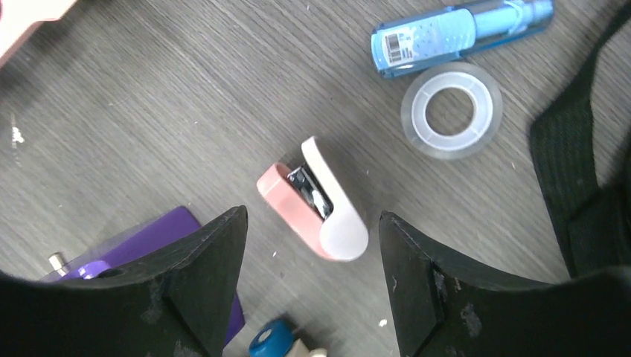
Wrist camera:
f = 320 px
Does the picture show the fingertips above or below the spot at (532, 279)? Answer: Above.
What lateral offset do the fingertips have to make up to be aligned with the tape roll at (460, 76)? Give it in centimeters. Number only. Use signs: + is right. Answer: 7.6
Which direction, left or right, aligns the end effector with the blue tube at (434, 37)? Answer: right
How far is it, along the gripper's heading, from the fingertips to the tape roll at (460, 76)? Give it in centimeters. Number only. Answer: 6.3
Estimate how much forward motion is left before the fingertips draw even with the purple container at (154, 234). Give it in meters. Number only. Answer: 0.008
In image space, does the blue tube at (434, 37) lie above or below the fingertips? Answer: Above.
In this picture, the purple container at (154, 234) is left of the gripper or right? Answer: left
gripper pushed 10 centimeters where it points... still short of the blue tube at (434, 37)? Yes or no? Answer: No.
